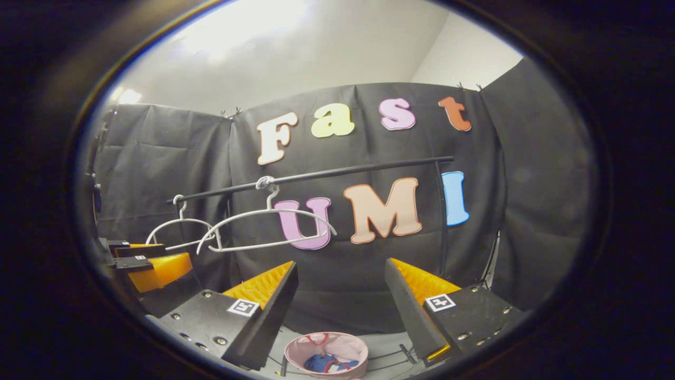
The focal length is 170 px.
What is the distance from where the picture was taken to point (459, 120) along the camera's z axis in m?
0.72

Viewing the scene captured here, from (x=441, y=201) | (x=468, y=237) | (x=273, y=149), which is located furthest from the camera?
(x=273, y=149)

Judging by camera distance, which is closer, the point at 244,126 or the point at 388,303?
the point at 388,303

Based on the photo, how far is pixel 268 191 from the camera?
0.87 metres

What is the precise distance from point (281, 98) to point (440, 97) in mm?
1071

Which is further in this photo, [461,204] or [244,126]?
[244,126]

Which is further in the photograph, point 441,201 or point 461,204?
point 461,204

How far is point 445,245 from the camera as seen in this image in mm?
391

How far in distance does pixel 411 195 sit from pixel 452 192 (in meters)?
0.23

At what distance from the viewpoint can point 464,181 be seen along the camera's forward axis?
2.299 ft

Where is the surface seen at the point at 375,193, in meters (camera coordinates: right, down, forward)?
(0.171, -0.001, 0.763)

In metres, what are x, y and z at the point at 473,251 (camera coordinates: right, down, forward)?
(0.753, 0.363, 0.658)

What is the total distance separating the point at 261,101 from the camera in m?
1.04

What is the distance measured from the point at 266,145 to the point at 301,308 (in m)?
1.14

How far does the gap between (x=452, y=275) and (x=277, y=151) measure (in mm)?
1278

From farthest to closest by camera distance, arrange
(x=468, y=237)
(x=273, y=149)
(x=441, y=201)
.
(x=273, y=149) → (x=468, y=237) → (x=441, y=201)

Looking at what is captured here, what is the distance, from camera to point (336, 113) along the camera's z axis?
85.6 centimetres

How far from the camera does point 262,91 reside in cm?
94.8

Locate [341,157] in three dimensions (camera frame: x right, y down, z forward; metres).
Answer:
(0.014, -0.210, 0.821)

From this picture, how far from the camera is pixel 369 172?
788mm

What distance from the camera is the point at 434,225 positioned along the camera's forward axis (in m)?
0.72

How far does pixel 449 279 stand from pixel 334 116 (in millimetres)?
1226

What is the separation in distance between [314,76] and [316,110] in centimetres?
44.9
